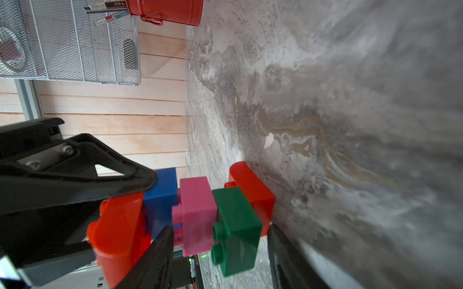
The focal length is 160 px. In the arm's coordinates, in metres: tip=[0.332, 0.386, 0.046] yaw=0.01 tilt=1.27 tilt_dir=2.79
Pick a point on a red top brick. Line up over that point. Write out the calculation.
Red top brick: at (118, 232)
Spot straight below the gripper: (273, 223)
Gap right in the image ≈ -0.003 m
Gap up in the image ≈ 0.010 m (measured parallel to the ground, though from here the point appears below the landing spot)
Image right, in the arm's axes = (cos(yaw), sin(yaw)) = (cos(0.01), sin(0.01)) = (1.000, 0.010)
Image up, in the arm's axes = (-sin(yaw), cos(yaw)) = (-0.010, 1.000)
Move = gap right * image right + gap up * image up = -0.003 * (1.000, 0.010) + 0.010 * (-0.010, 1.000) = (-0.003, 0.010) m
New position = tip + move = (0.332, 0.386) + (-0.003, 0.010) = (0.329, 0.396) m
Distance to move = sqrt((-0.003)^2 + 0.010^2) = 0.010 m
Lined up to begin with (within 0.02 m)? 0.010 < 0.02, so yes
